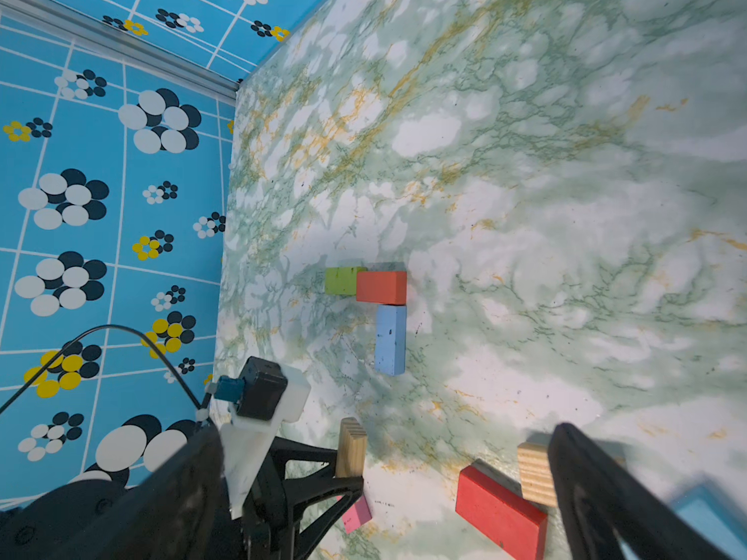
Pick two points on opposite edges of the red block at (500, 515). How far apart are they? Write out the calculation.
Real size ≈ 3.3 cm
Edge pixels: (486, 535), (516, 494)
Size in the image = √((516 - 486)² + (535 - 494)²) = 51 px
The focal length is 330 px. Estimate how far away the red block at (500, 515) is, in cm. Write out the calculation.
Distance from the camera = focal length · real size / size in the image = 330 · 3.3 / 51 = 21.4 cm
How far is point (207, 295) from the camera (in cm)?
73.5
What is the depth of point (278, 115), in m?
0.560
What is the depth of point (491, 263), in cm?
25.8
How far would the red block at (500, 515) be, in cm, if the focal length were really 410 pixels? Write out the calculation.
Distance from the camera = focal length · real size / size in the image = 410 · 3.3 / 51 = 26.5 cm
